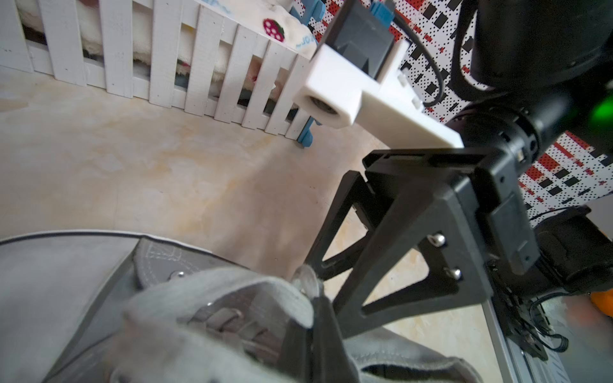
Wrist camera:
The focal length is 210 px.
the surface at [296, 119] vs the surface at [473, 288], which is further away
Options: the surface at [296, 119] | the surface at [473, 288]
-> the surface at [296, 119]
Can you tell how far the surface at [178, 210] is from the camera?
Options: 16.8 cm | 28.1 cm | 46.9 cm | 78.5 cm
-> 16.8 cm
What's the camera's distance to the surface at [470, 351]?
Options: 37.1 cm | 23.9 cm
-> 23.9 cm
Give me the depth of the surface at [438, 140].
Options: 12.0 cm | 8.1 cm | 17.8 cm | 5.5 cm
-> 12.0 cm
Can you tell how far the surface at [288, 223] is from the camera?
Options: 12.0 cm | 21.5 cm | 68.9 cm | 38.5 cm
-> 21.5 cm
